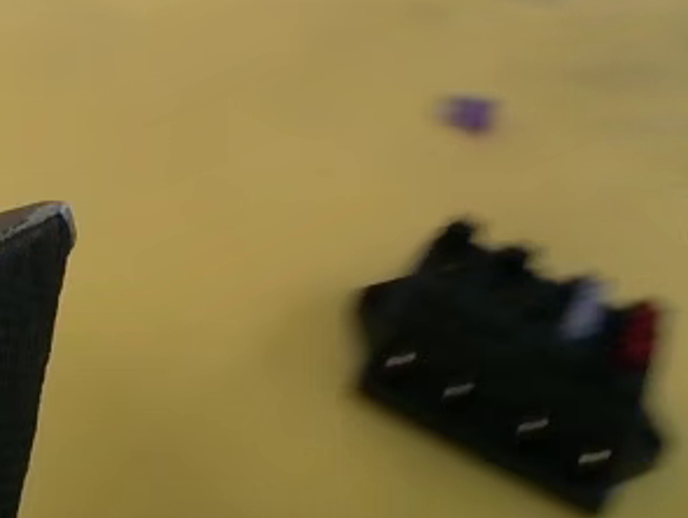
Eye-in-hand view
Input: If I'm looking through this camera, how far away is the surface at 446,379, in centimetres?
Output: about 21.7 cm
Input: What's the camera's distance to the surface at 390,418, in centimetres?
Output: about 22.4 cm
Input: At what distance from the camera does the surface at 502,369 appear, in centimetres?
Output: about 21.3 cm
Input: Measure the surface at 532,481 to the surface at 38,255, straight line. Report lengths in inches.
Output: about 5.9 in
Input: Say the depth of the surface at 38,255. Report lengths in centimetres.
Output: about 9.2 cm
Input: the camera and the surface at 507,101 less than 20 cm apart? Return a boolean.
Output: false
